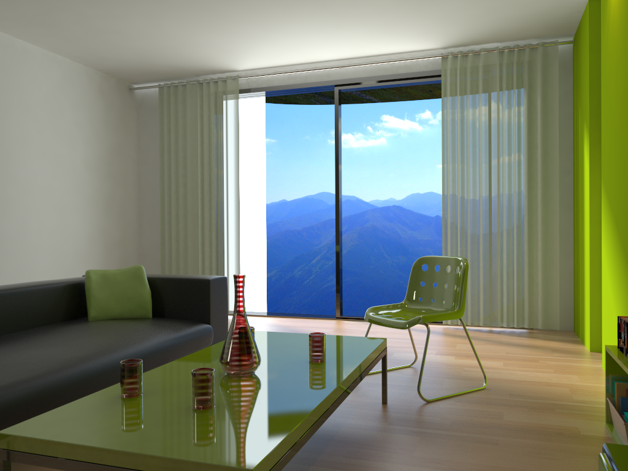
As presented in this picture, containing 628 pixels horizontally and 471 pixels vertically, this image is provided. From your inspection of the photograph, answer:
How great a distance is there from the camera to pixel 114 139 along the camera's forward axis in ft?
19.7

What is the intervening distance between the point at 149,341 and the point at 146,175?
3.88m

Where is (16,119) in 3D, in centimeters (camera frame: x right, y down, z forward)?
(-261, -101, 477)

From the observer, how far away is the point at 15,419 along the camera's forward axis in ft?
6.64

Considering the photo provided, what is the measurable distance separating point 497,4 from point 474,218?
1.85 meters

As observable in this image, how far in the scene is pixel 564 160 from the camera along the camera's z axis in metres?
4.94

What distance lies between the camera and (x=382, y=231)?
38.3 ft

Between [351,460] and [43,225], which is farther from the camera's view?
[43,225]

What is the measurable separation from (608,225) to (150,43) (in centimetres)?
403

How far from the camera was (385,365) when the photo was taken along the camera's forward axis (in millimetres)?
2872

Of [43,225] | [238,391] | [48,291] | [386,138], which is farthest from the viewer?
[386,138]

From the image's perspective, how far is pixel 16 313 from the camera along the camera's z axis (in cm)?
298

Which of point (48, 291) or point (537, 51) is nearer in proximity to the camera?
point (48, 291)

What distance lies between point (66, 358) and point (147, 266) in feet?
13.3

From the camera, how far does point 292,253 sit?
11.8 meters

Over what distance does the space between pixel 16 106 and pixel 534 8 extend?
173 inches

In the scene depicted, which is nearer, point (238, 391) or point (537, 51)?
point (238, 391)

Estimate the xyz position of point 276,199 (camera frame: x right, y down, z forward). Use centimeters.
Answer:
(-80, -79, 1173)

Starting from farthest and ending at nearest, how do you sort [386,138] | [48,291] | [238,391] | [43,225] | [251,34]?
[386,138] → [43,225] → [251,34] → [48,291] → [238,391]

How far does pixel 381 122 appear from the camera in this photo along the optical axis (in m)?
11.7

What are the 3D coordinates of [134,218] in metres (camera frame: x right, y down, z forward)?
(-2.09, -0.20, 6.32)

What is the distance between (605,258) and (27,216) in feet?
15.3

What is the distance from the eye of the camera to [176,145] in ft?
20.0
